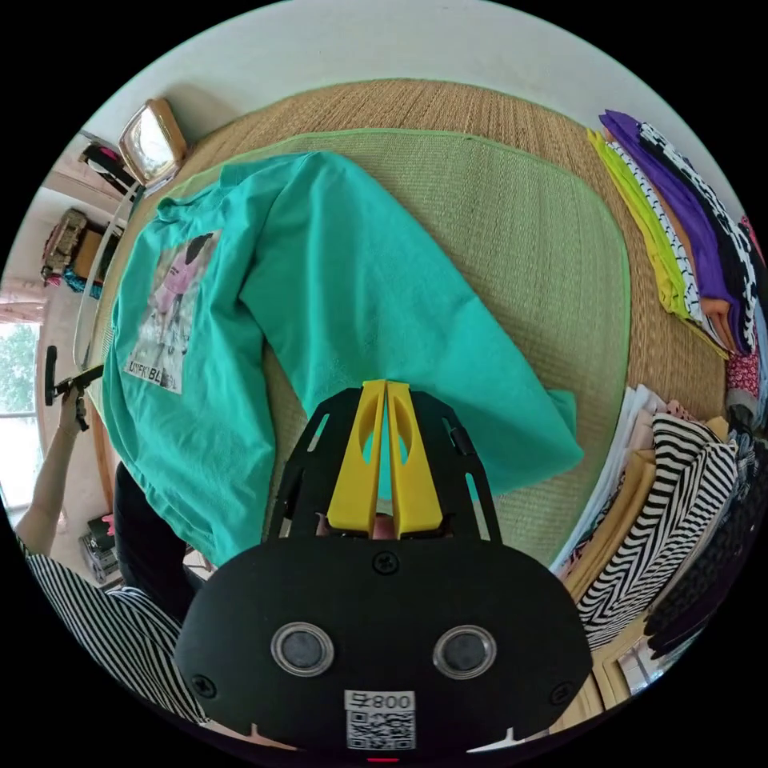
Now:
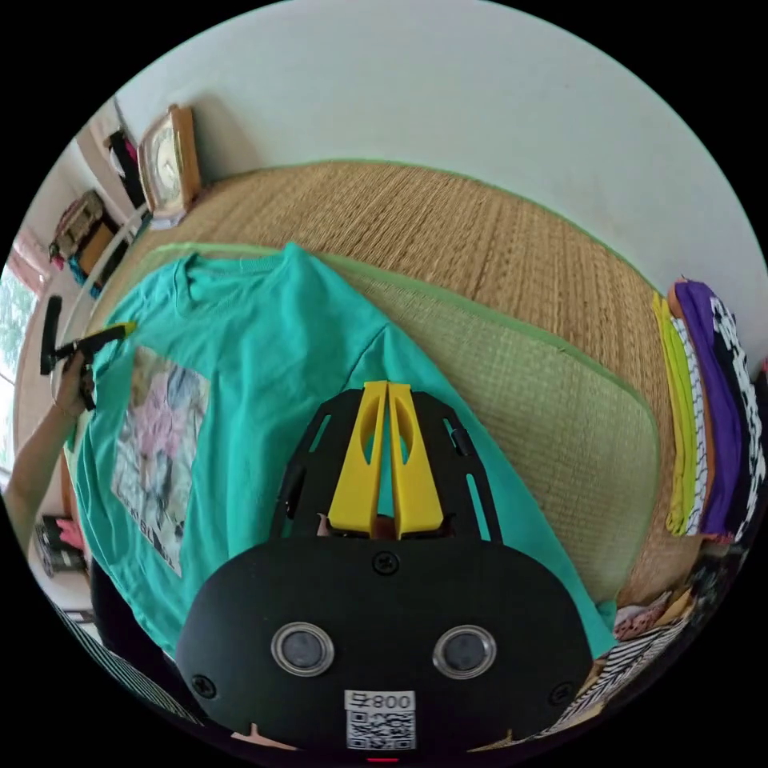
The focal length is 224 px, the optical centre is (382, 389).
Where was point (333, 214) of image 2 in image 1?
[299, 120]
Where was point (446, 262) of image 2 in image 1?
[379, 118]
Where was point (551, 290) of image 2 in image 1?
[464, 117]
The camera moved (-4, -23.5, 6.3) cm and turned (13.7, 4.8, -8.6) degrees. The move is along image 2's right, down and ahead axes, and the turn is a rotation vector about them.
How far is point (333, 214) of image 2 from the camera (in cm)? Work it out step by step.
In image 1: (299, 120)
Lens distortion: too large to triangulate
Depth by eye ≈ 27.3 cm
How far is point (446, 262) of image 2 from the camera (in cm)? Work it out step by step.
In image 1: (379, 118)
Lens distortion: too large to triangulate
Depth by eye ≈ 23.6 cm
